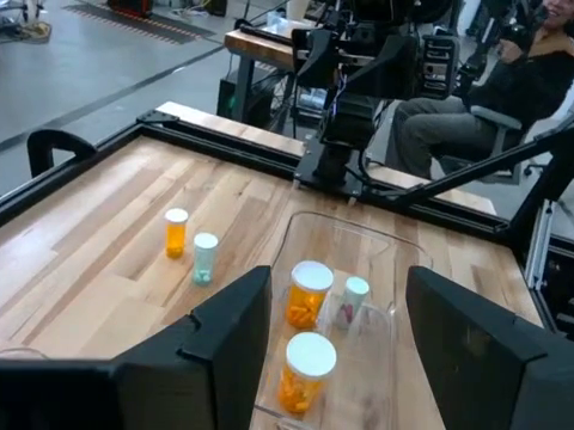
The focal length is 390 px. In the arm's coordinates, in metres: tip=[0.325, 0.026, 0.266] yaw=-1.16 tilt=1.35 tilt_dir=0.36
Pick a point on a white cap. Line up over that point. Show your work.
White cap: pixel (312, 356)
Where the gripper would land: below the picture
Offset right in the picture ≈ 0.039 m
Offset up in the picture ≈ 0.137 m
Picture right, in the arm's axes = (cos(yaw), sin(yaw)) = (cos(-1.16), sin(-1.16)) = (0.399, -0.917)
Picture up, in the arm's axes = (-sin(yaw), cos(yaw)) = (0.917, 0.399)
Move = offset right · picture right + offset up · picture up = 0.039 · (0.399, -0.917) + 0.137 · (0.917, 0.399) = (0.141, 0.019) m
Goal = tip + move = (0.325, 0.026) + (0.141, 0.019) = (0.466, 0.045) m
Length of the move = √(0.141² + 0.019²) = 0.142 m
Already lined up (within 0.02 m)? 0.142 ≥ 0.02, so no
